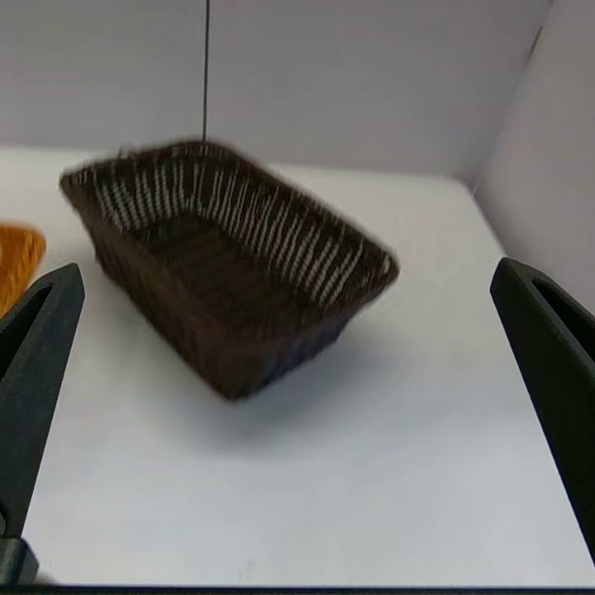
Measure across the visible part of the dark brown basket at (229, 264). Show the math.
Physical size: about 18.9 cm
Opposite edges: (142, 313), (279, 178)
Apparent size = sqrt((279 - 142)^2 + (313 - 178)^2) = 192 px
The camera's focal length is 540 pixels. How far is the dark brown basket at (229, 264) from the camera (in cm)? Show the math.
Depth = focal length * physical size / apparent size = 540 * 18.9 / 192 = 53.2 cm
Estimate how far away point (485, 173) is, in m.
0.747
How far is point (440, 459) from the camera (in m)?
0.403
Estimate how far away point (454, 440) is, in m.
0.417
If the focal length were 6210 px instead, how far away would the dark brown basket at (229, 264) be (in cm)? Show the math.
Depth = focal length * physical size / apparent size = 6210 * 18.9 / 192 = 611.3 cm
